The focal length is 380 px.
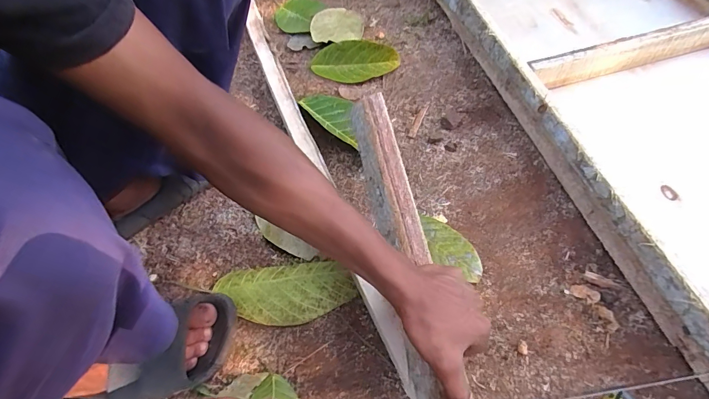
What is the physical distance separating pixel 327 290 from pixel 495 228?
26.7 cm

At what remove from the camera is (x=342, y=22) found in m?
0.865

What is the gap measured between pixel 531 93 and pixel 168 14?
0.532m

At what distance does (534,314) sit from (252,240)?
0.411 meters

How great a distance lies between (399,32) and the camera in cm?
83.2

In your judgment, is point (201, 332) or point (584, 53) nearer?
point (201, 332)

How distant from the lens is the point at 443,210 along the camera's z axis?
1.953 ft

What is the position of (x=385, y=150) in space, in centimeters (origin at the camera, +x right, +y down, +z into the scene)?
(4.3, -6.8, 51.9)

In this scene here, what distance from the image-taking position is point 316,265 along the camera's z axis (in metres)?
0.550

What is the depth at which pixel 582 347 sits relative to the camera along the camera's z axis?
468mm

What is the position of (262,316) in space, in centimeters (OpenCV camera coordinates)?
(-12.4, 15.8, 51.2)

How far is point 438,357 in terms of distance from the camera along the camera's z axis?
341mm

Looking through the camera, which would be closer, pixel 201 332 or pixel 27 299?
pixel 27 299

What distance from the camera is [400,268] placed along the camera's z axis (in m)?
0.362

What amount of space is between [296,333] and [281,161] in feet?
0.903

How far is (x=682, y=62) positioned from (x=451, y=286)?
698mm

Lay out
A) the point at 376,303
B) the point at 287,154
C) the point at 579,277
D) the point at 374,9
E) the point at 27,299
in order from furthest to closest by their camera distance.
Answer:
1. the point at 374,9
2. the point at 579,277
3. the point at 376,303
4. the point at 287,154
5. the point at 27,299

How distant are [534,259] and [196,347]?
0.469m

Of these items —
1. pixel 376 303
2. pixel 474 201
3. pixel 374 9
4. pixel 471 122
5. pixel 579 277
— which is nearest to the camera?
pixel 376 303

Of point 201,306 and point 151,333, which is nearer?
point 151,333

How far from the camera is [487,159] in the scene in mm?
637

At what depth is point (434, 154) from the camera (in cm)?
65.3

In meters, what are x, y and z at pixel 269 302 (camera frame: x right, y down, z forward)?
(-0.117, 0.143, 0.521)
